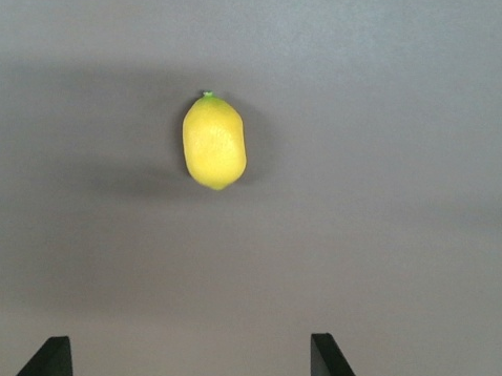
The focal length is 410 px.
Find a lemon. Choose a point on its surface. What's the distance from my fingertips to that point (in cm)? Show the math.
Where the fingertips would meet: at (192, 339), depth ≈ 16.4 cm
Lemon: at (214, 153), depth ≈ 36.6 cm
Forward = object depth - fingertip depth = 36.6 - 16.4 = 20.2 cm
Right of the fingertips ≈ 0.7 cm
Down from the fingertips ≈ -9.4 cm
Straight-line distance = √(forward² + right² + down²) = √(20.2² + 0.7² + (-9.4)²) = 22.3 cm
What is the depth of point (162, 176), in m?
0.433
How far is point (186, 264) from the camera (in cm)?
46.6
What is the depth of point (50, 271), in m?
0.480
